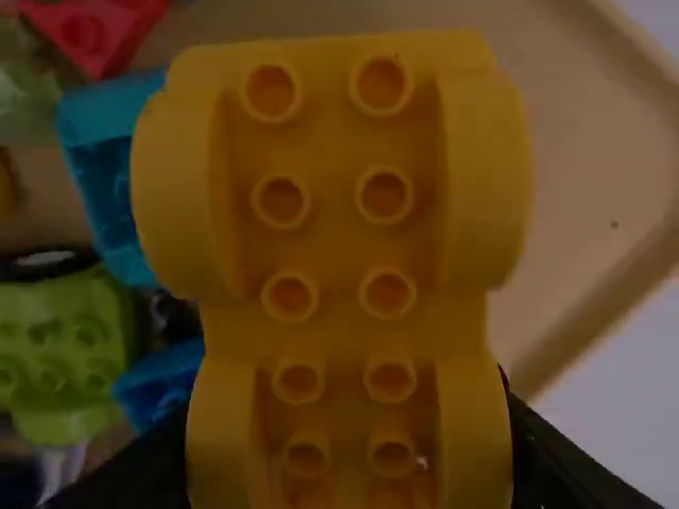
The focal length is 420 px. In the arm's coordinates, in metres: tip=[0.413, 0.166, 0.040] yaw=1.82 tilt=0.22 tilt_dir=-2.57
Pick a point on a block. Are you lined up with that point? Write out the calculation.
Block: at (341, 240)
Spot straight below the gripper: (350, 408)
Error right in the picture ≈ -0.001 m
Error up in the picture ≈ 0.042 m
Picture right, in the arm's axes = (cos(yaw), sin(yaw)) = (cos(1.82), sin(1.82)) = (-0.247, 0.969)
Picture up, in the arm's axes = (-sin(yaw), cos(yaw)) = (-0.969, -0.247)
Move = error right · picture right + error up · picture up = -0.001 · (-0.247, 0.969) + 0.042 · (-0.969, -0.247) = (-0.040, -0.011) m
New position = tip + move = (0.413, 0.166) + (-0.040, -0.011) = (0.373, 0.155) m
Distance to move = √((-0.040)² + (-0.011)²) = 0.041 m
Lined up (within 0.02 m)? 0.041 ≥ 0.02, so no
